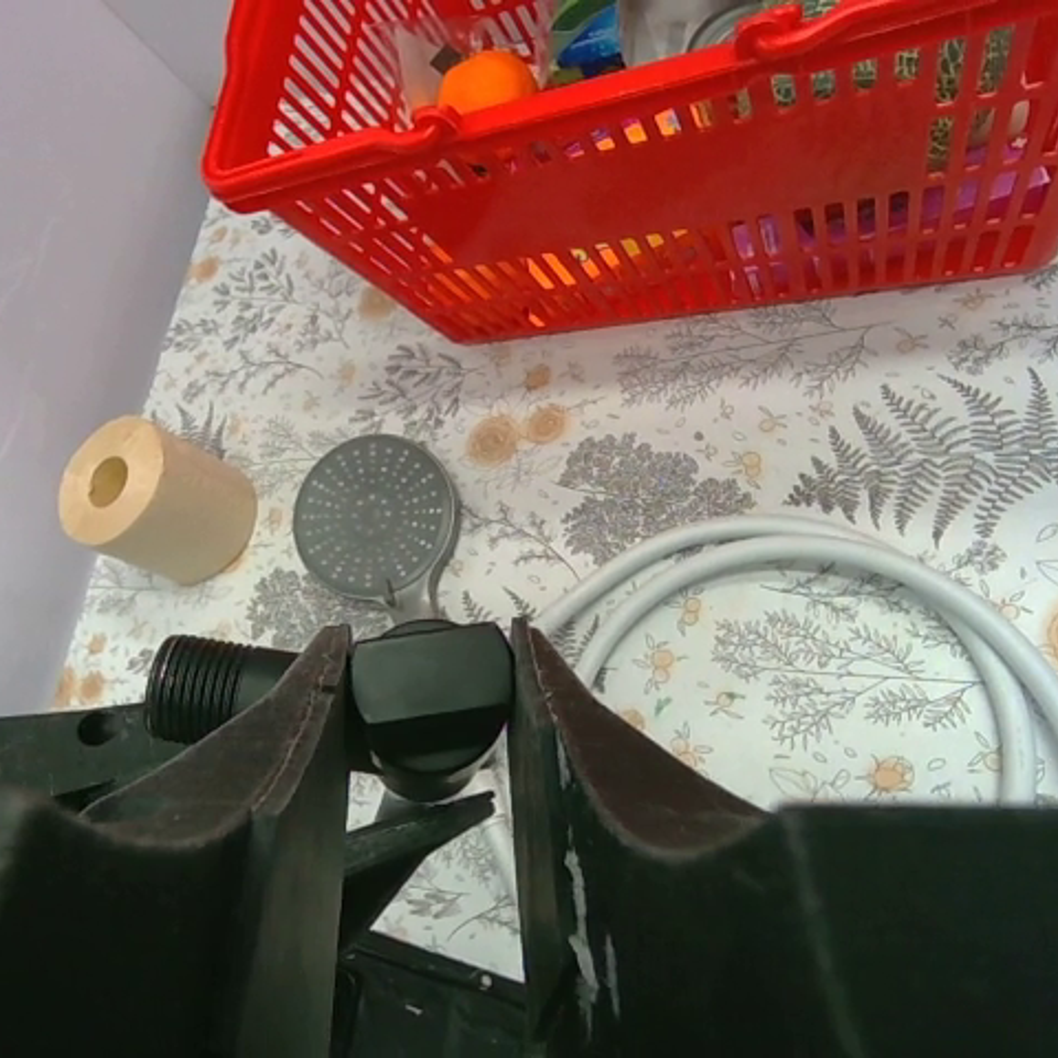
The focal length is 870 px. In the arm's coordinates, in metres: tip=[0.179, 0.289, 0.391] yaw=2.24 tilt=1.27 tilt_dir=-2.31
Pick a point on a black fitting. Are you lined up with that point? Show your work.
Black fitting: pixel (426, 702)
Where the gripper would land if lowered vertically: (435, 650)
Offset right in the picture: about 0.008 m
Offset up in the picture: about -0.012 m
Picture right, in the arm's axes = (cos(yaw), sin(yaw)) = (cos(2.24), sin(2.24)) = (-0.620, 0.784)
Picture up, in the arm's axes = (-sin(yaw), cos(yaw)) = (-0.784, -0.620)
Move = offset right * picture right + offset up * picture up = 0.008 * (-0.620, 0.784) + (-0.012) * (-0.784, -0.620) = (0.004, 0.014) m
Target = tip + move = (0.179, 0.289) + (0.004, 0.014) = (0.183, 0.303) m
Distance to move = sqrt(0.004^2 + 0.014^2) = 0.015 m
Lined up (within 0.02 m)? 0.015 < 0.02, so yes
